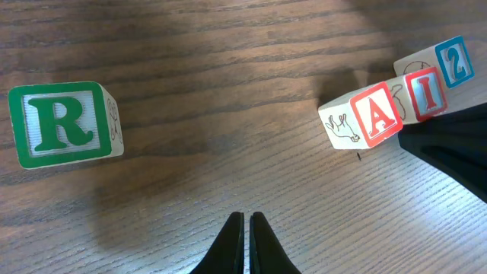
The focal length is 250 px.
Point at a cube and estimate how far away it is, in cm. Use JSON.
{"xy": [65, 113], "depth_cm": 9.1}
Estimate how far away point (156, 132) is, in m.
0.130
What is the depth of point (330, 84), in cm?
16.5
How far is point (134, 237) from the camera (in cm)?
12.4
